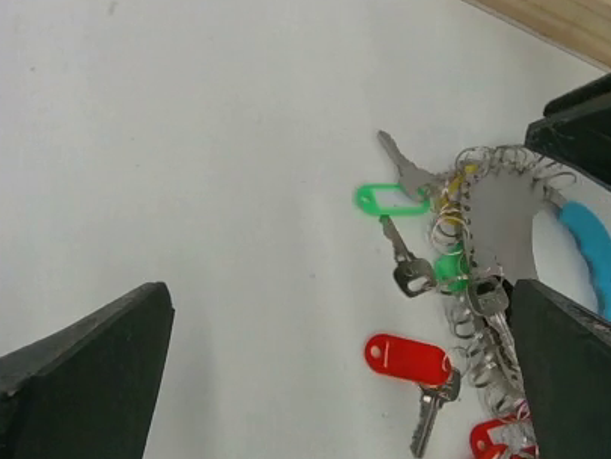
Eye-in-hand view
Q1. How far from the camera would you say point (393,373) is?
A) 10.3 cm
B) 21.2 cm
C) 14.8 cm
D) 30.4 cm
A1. D

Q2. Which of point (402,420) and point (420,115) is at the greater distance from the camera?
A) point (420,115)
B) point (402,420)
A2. A

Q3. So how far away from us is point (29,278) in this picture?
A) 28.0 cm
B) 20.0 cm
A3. A

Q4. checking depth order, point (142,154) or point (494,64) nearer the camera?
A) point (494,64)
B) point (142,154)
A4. B

